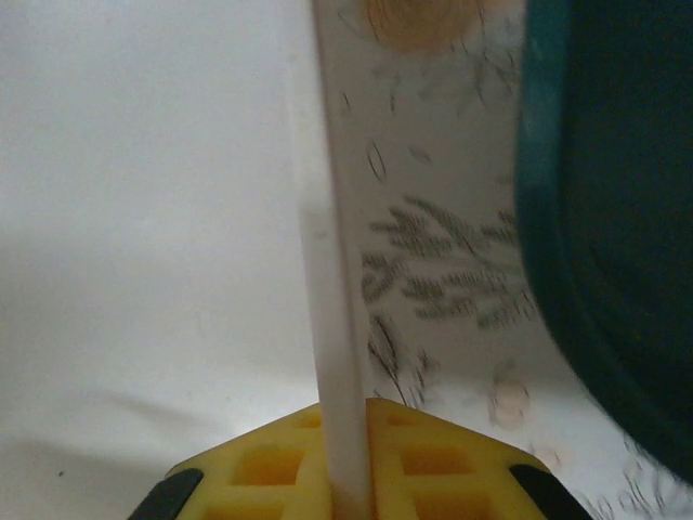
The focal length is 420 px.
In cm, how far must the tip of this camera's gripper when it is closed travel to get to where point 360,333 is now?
4.2

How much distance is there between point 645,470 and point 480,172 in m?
0.093

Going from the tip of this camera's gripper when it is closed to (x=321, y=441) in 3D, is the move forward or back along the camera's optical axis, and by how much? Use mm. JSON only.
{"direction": "back", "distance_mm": 23}

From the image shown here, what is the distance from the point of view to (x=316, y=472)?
2.47 inches

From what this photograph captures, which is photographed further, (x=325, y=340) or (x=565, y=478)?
(x=565, y=478)

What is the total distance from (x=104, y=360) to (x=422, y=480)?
0.137 meters

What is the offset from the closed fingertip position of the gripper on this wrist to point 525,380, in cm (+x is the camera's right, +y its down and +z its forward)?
(4.9, -0.1, 2.7)

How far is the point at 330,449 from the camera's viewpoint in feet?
0.201

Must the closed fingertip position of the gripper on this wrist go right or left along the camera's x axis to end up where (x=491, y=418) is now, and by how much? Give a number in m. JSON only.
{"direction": "right", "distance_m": 0.040}

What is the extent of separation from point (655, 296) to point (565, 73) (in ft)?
0.215

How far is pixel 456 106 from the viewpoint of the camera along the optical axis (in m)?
0.127

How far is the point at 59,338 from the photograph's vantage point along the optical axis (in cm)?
15.9

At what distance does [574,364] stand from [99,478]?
0.167m

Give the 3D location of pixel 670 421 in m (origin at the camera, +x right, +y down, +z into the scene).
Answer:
(0.085, 0.043, 0.110)

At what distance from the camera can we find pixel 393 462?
65mm

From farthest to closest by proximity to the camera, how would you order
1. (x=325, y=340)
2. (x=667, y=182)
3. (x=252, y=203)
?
(x=252, y=203) → (x=667, y=182) → (x=325, y=340)

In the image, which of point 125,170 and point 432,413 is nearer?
point 432,413

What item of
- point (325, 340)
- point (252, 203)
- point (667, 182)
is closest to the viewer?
point (325, 340)

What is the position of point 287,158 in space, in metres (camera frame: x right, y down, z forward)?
(-0.020, -0.033, 0.138)

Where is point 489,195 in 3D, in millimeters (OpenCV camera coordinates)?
(41, -19, 124)

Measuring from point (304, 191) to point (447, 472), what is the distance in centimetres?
5.3

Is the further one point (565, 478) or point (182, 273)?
point (182, 273)

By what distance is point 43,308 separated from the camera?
16.1cm

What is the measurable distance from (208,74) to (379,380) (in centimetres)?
11.8

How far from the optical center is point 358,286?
13.4 centimetres

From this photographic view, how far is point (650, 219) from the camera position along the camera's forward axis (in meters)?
0.110

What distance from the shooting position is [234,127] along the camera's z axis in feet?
0.469
